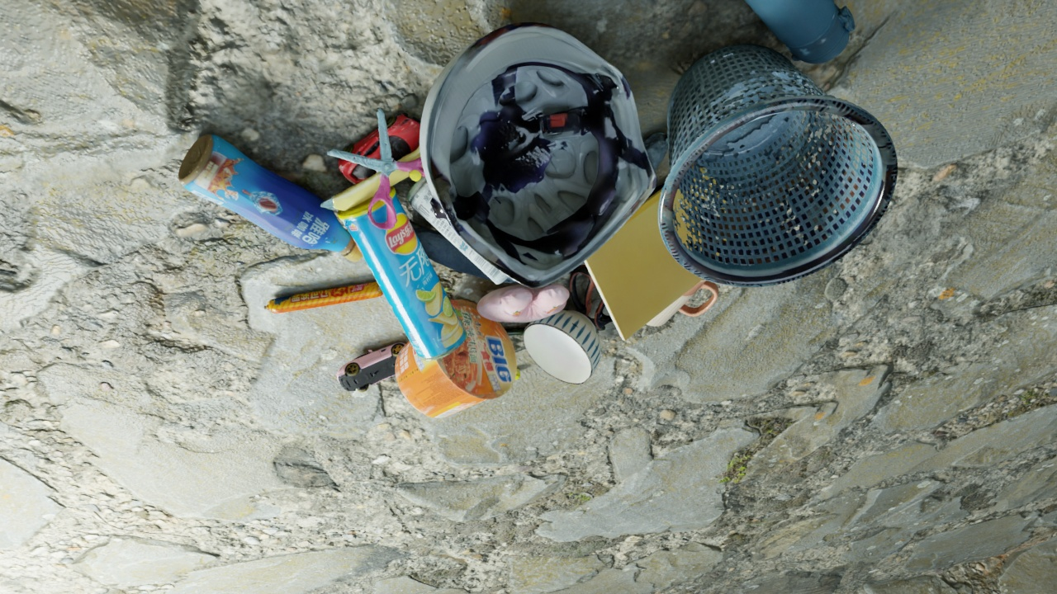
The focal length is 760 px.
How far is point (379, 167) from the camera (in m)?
0.802
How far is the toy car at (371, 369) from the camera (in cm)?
111.9
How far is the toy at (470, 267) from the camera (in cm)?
92.8
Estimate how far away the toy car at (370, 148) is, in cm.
83.4
